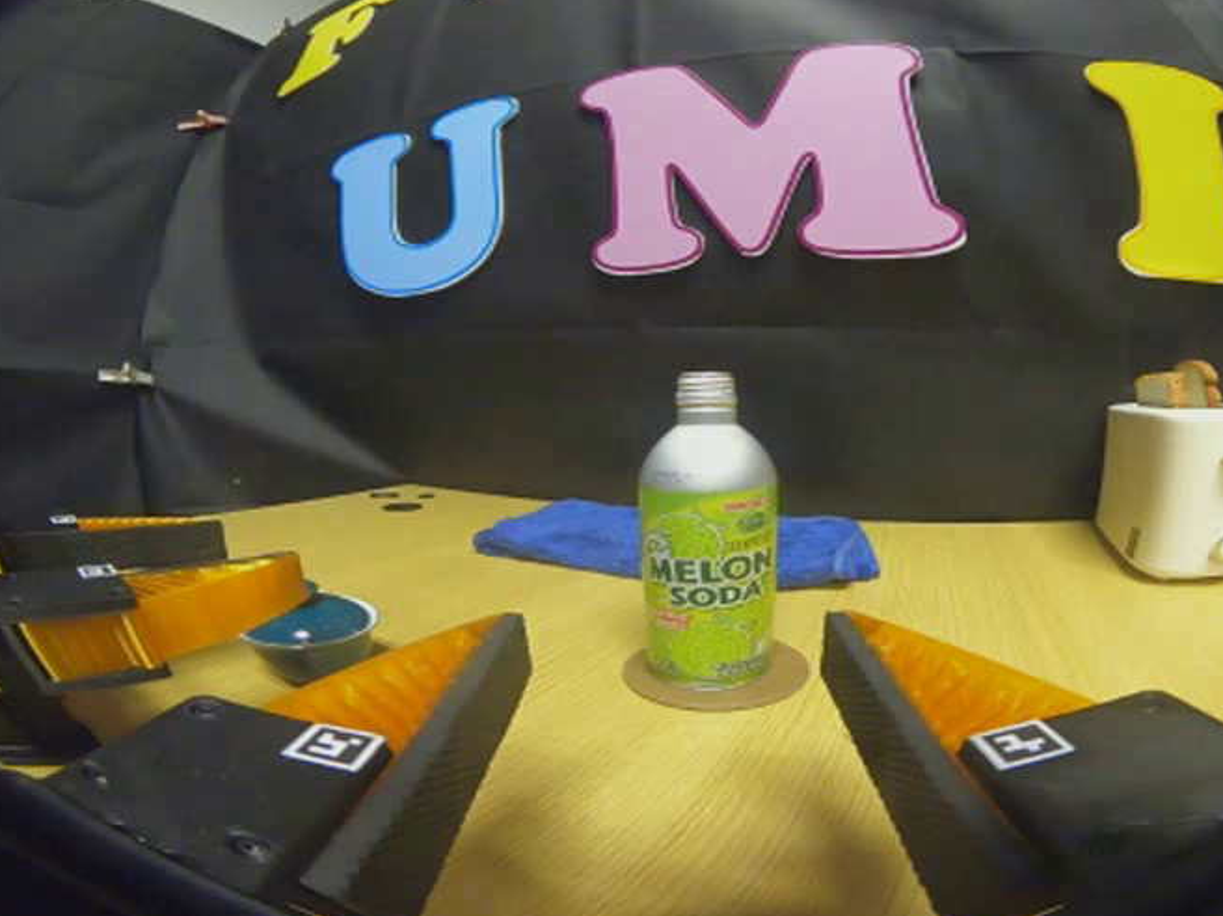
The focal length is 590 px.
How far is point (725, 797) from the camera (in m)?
0.199
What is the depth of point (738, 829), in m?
0.177
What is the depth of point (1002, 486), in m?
0.554
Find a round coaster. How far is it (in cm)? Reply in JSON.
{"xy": [721, 702], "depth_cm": 27.7}
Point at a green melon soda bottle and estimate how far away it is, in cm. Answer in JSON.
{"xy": [710, 557], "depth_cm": 26.7}
